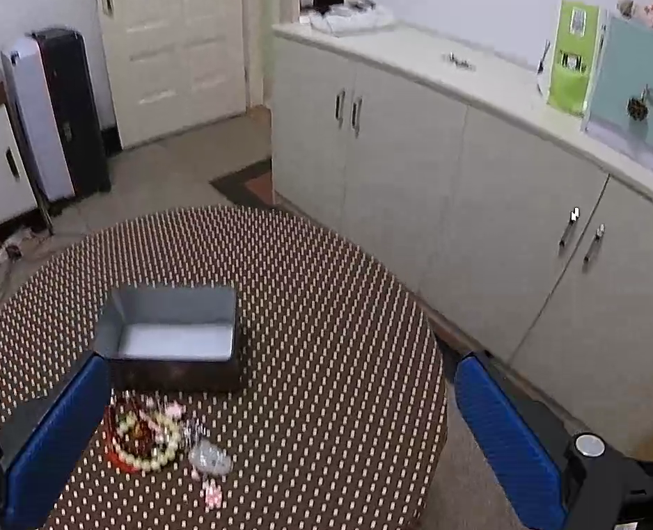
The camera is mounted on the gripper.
estimated depth of the point at column 240, row 7 = 213 centimeters
the point at column 215, row 220 vs the point at column 260, row 383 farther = the point at column 215, row 220
distance from the point at column 240, row 7 to the point at column 215, row 220 = 205 centimeters
greater camera distance (the point at column 233, row 33, the point at column 285, row 397) = the point at column 233, row 33
3D distance between the point at column 319, row 524 and the point at column 202, row 371 = 19 centimeters
camera-to-point at column 202, row 371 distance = 42 centimeters
